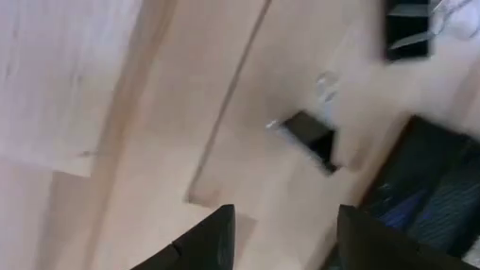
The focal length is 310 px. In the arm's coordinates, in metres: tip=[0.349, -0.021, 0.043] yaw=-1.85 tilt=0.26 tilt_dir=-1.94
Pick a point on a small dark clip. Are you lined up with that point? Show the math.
Small dark clip: pixel (311, 141)
Going straight down, the gripper lands at: (258, 168)
Gap right in the picture ≈ 0.016 m
Gap up in the picture ≈ 0.022 m
Picture right, in the arm's axes = (cos(yaw), sin(yaw)) = (cos(-1.85), sin(-1.85)) = (-0.276, -0.961)
Picture up, in the arm's axes = (-sin(yaw), cos(yaw)) = (0.961, -0.276)
Move = gap right × picture right + gap up × picture up = 0.016 × (-0.276, -0.961) + 0.022 × (0.961, -0.276) = (0.017, -0.021) m
Target = tip + move = (0.349, -0.021) + (0.017, -0.021) = (0.366, -0.042) m
Distance to move = √(0.017² + (-0.021)²) = 0.027 m
Lined up (within 0.02 m)? 0.027 ≥ 0.02, so no
